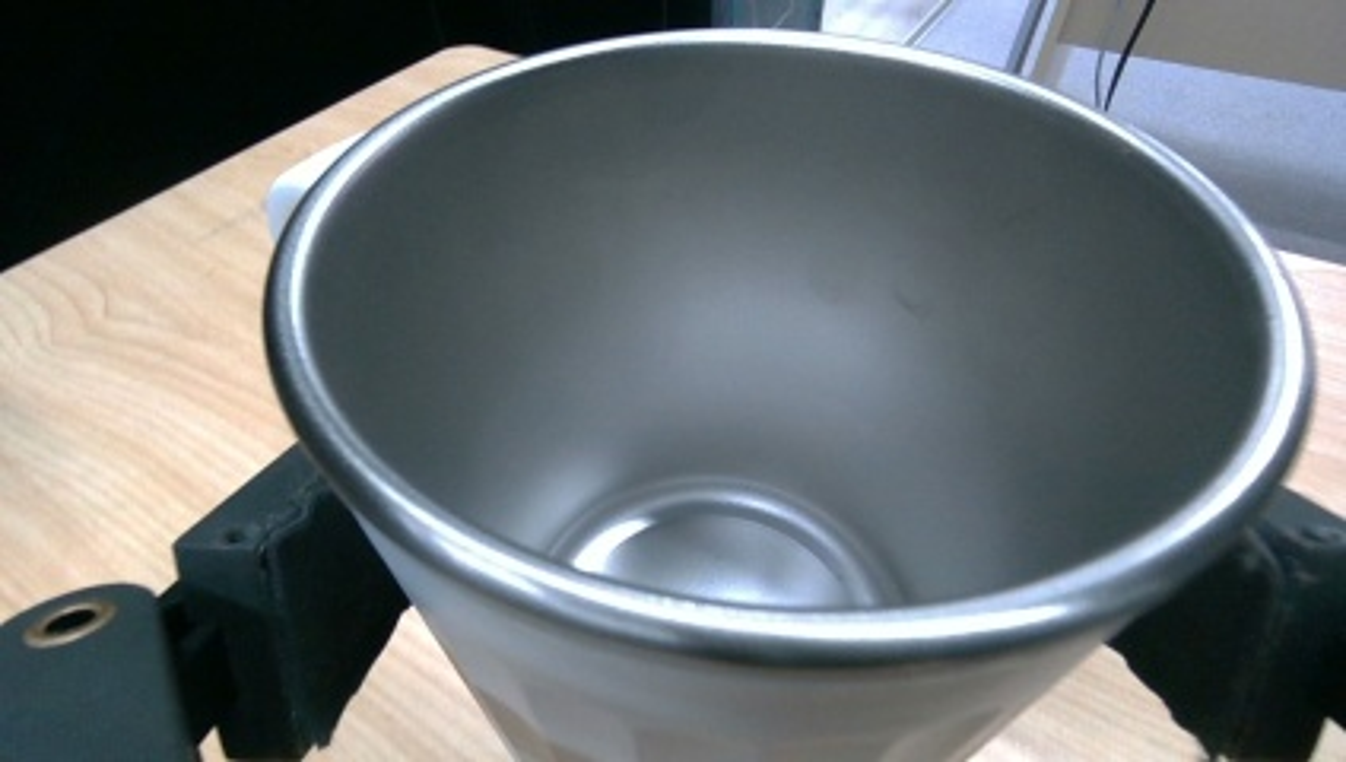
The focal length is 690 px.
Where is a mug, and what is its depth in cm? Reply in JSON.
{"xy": [763, 319], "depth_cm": 11.4}
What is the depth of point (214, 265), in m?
0.389
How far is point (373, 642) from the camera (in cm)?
7.9
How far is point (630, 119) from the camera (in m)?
0.094
